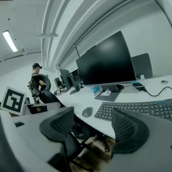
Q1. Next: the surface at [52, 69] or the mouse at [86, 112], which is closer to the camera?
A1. The mouse at [86, 112]

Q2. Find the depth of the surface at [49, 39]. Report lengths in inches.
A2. 44.1 inches

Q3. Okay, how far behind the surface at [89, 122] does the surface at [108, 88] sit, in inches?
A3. 8.4 inches

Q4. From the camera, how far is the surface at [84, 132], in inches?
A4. 21.6 inches

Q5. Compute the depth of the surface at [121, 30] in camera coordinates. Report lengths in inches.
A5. 21.7 inches

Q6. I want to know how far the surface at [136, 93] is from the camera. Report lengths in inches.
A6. 14.5 inches

